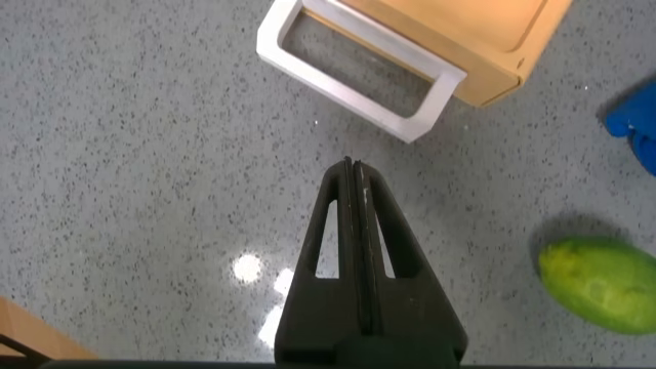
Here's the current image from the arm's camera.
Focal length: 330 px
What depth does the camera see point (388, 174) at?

around 11.1 inches

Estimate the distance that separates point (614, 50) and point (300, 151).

around 10.7 inches

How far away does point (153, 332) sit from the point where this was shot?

around 11.4 inches

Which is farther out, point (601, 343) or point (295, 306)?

point (601, 343)

